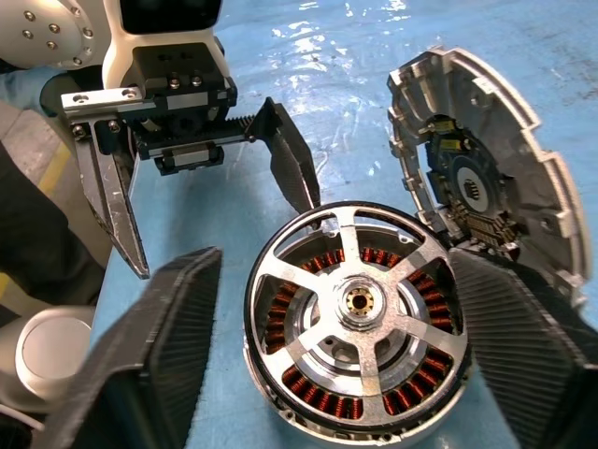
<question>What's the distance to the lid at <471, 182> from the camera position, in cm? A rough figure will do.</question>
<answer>That's 12 centimetres.</answer>
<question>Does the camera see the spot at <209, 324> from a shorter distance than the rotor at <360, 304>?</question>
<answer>yes</answer>
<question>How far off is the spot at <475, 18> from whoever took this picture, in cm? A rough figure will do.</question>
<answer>The spot at <475, 18> sits about 35 centimetres away.</answer>
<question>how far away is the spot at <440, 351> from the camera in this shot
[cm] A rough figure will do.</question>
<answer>Roughly 13 centimetres from the viewpoint.</answer>
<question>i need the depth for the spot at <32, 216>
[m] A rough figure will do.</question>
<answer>Maybe 0.78 metres.</answer>
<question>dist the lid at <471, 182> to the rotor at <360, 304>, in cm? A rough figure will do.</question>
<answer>approx 6 centimetres</answer>
